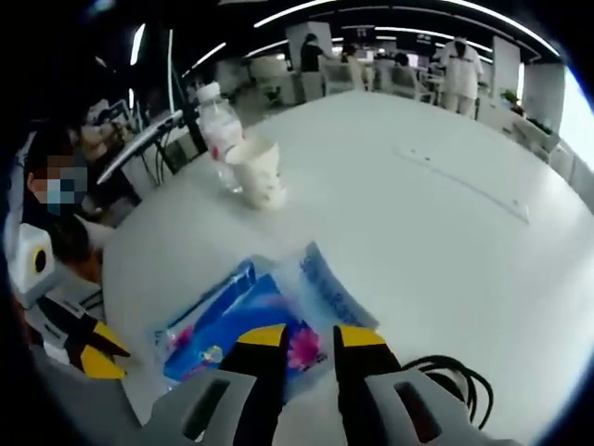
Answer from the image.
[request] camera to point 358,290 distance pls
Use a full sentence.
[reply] From the viewpoint of this photo, point 358,290 is 16.9 centimetres away.
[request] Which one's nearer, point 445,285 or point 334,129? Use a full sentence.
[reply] Of point 334,129 and point 445,285, the one nearer the lens is point 445,285.
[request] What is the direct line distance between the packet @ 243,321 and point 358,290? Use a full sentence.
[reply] The distance of the packet @ 243,321 from point 358,290 is about 10.3 centimetres.
